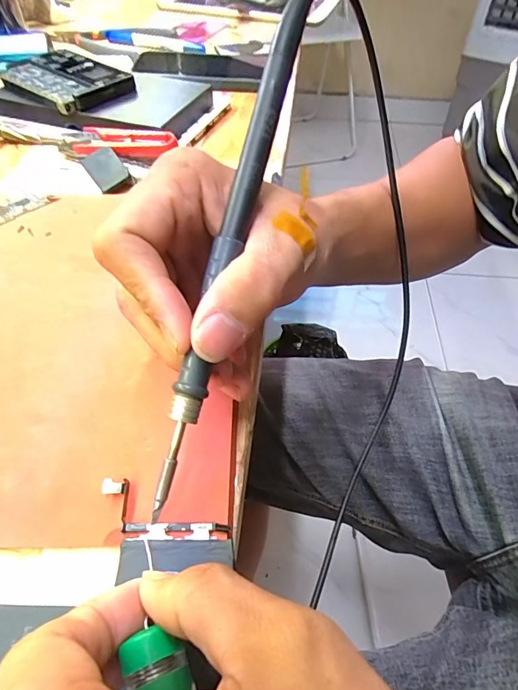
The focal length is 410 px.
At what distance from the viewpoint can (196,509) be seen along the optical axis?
15.8 centimetres

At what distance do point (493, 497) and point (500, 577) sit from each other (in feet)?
0.23

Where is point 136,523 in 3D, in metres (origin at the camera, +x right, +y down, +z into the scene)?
(-0.048, 0.071, 0.153)

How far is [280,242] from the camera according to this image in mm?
161

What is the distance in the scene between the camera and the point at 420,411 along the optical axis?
39.0 cm

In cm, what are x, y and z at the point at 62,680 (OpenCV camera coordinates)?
(-3.7, 6.3, 7.0)

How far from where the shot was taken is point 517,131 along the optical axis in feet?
0.91

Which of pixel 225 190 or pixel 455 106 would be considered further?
pixel 455 106

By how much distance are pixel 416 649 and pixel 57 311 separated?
0.33 m

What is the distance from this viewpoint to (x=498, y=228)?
32.6 centimetres

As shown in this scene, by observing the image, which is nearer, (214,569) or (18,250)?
(214,569)

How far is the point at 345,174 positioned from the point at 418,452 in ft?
5.69

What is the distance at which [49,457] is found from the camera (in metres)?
0.17

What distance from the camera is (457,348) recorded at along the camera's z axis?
3.757ft

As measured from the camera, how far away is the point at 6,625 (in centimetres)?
13.0

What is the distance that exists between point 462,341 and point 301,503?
0.88 m

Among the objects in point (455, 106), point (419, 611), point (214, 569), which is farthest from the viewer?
point (455, 106)

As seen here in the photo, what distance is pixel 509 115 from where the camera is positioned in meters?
0.29

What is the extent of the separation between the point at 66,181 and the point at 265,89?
225 mm

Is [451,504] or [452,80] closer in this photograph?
[451,504]

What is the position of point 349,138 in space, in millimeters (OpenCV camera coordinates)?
(441, -966, 2117)

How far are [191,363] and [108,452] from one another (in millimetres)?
60

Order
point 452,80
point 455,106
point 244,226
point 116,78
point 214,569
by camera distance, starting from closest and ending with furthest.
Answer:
point 214,569
point 244,226
point 116,78
point 455,106
point 452,80
